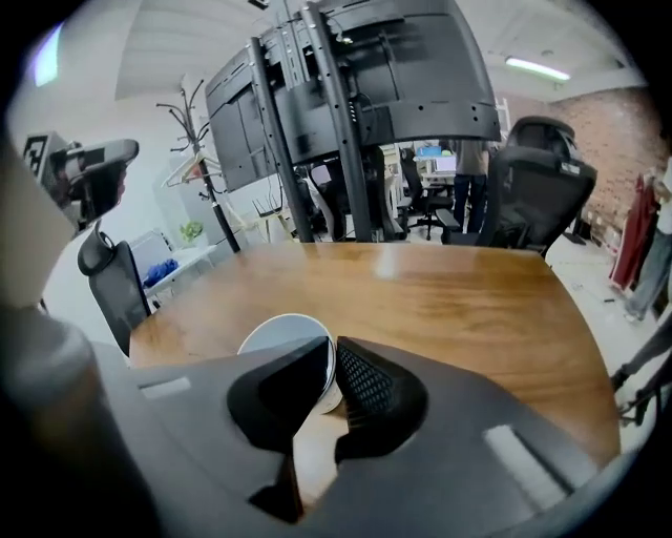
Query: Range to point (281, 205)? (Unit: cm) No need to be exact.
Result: 177 cm
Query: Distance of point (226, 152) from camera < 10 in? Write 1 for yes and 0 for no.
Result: 0
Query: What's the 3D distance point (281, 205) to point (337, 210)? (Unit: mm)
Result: 1022 mm
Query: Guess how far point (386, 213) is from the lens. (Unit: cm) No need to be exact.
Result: 89 cm
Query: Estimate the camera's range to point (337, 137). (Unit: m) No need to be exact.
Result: 0.32 m
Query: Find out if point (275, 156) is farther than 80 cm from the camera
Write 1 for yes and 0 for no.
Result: 0
